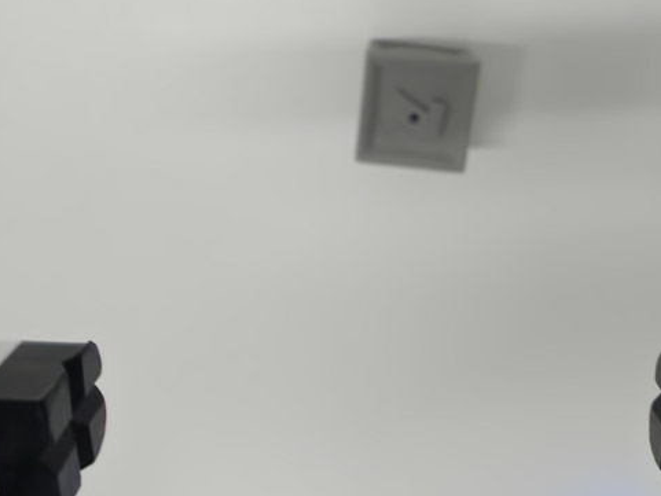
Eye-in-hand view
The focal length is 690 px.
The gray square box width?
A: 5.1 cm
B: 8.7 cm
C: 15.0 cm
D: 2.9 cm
A: 5.1 cm
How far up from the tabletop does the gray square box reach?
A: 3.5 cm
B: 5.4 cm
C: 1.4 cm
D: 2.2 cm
B: 5.4 cm
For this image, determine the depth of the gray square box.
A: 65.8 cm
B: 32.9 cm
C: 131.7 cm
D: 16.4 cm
B: 32.9 cm
